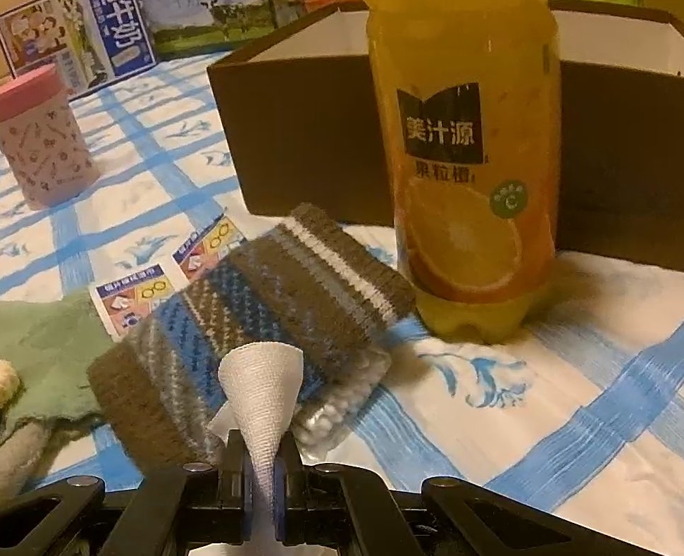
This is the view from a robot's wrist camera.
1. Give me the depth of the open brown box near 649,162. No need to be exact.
approximately 250 mm
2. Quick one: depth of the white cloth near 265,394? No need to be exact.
approximately 126 mm
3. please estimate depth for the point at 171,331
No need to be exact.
approximately 230 mm
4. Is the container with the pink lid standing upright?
Yes, it is.
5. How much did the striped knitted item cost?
I can't tell from the photo.
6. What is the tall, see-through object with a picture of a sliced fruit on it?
It's a plastic bottle of orange juice drink.
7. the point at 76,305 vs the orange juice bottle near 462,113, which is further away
the point at 76,305
